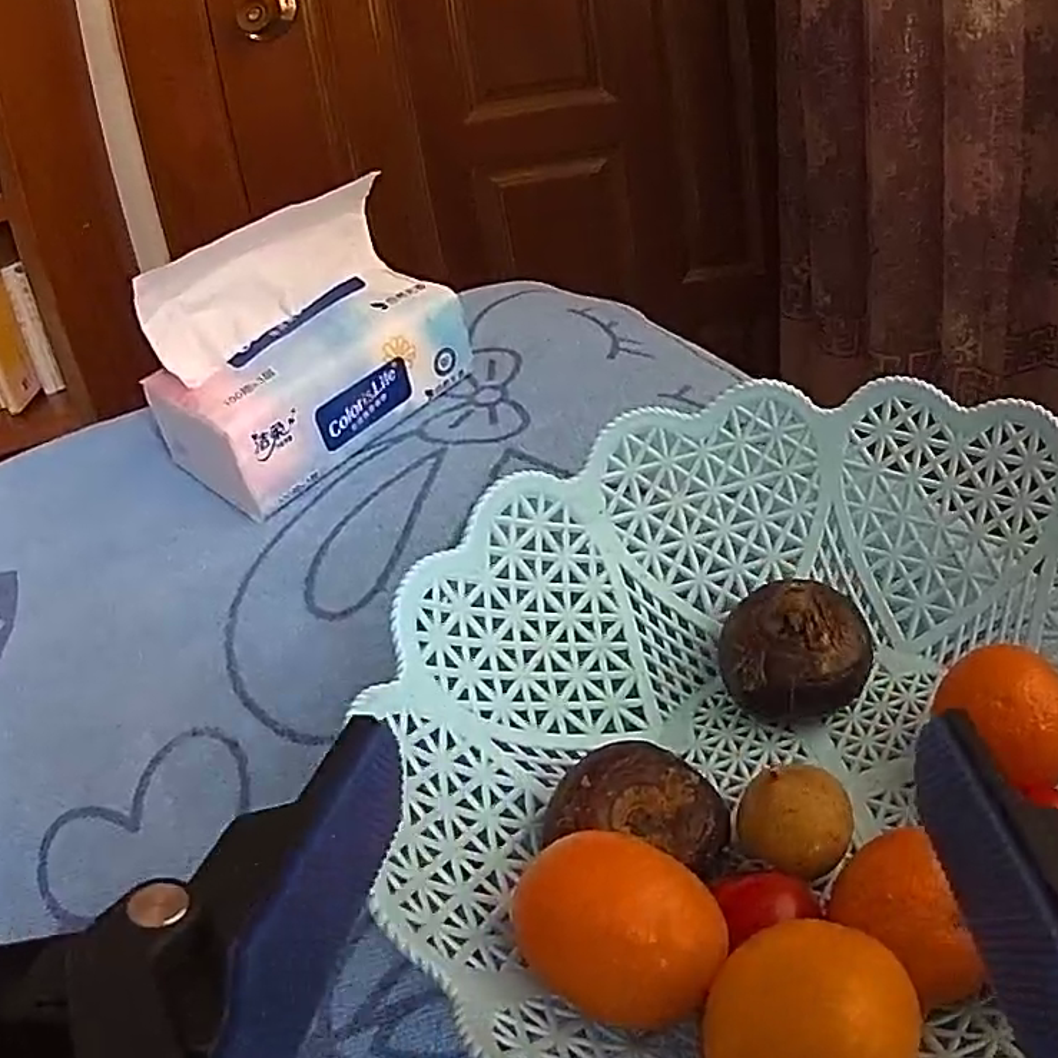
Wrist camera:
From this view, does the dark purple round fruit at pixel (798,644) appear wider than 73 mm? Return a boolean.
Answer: False
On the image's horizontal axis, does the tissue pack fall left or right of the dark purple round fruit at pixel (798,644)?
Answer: Left.
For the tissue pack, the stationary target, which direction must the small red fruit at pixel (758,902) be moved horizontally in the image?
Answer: Left.
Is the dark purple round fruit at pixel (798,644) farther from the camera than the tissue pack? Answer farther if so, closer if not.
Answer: Closer.
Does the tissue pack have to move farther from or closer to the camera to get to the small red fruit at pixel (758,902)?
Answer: Closer.
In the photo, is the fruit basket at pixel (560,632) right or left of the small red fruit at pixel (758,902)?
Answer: Left.
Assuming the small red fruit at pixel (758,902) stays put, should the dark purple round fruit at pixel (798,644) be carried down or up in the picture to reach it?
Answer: Down.
